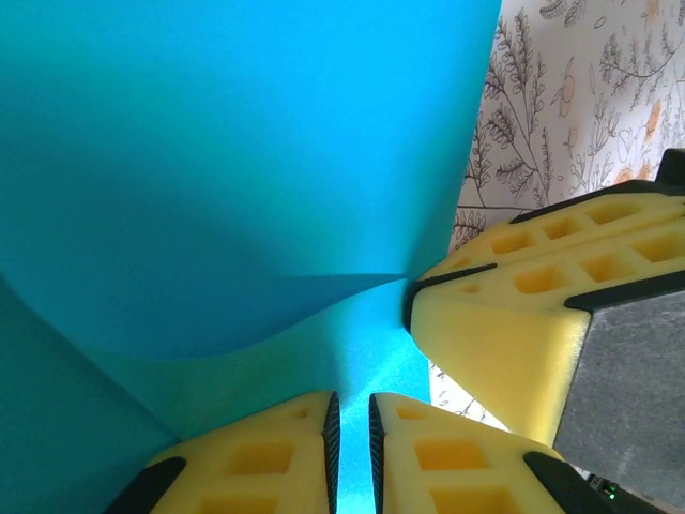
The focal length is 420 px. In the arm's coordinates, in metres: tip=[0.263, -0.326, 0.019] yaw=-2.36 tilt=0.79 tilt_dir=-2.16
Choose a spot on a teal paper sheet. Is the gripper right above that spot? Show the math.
Teal paper sheet: at (231, 174)
Spot straight below the gripper: (340, 401)
Offset right in the picture ≈ -0.022 m
Offset up in the picture ≈ 0.054 m
Picture right, in the arm's axes = (cos(yaw), sin(yaw)) = (cos(-2.36), sin(-2.36)) = (-0.710, -0.704)
Picture up, in the arm's axes = (-sin(yaw), cos(yaw)) = (0.704, -0.710)
Move = offset right × picture right + offset up × picture up = -0.022 × (-0.710, -0.704) + 0.054 × (0.704, -0.710) = (0.054, -0.023) m
Target = tip + move = (0.263, -0.326) + (0.054, -0.023) = (0.317, -0.349) m
Length of the move = √(0.054² + (-0.023)²) = 0.059 m
Lined up (within 0.02 m)? 0.059 ≥ 0.02, so no
